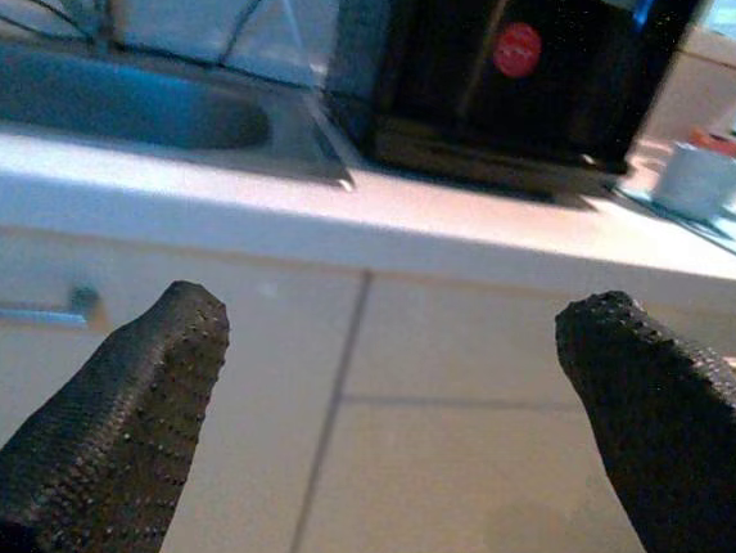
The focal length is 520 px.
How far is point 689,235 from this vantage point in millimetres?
565

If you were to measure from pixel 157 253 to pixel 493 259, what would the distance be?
0.241 metres

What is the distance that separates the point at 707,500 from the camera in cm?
6.5

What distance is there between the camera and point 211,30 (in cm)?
75.3

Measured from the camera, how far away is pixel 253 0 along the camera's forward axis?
0.742 meters

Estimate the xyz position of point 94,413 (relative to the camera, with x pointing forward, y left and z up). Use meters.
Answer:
(0.060, 0.032, -0.016)

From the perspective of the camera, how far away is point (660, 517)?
0.073 metres

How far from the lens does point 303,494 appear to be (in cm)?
50.2

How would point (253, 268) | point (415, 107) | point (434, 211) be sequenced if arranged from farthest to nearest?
point (415, 107)
point (434, 211)
point (253, 268)

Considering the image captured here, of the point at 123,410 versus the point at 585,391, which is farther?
the point at 585,391

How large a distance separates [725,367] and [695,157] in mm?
650

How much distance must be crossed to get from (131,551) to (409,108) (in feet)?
1.504

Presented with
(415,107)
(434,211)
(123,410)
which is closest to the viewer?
(123,410)

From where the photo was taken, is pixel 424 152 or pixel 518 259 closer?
pixel 518 259

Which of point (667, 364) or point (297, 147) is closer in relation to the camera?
point (667, 364)

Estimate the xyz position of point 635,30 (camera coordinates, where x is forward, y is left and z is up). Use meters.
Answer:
(0.503, -0.261, 0.240)

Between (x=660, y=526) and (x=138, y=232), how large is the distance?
0.313 m

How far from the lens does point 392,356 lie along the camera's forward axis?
0.433 meters

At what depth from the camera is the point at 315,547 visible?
1.808 feet

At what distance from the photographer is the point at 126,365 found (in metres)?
0.068

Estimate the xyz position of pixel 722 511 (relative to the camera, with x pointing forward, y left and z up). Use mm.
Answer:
(63, -43, -28)

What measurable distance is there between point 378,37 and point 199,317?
1.464 ft

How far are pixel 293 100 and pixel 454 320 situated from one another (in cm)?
42.3
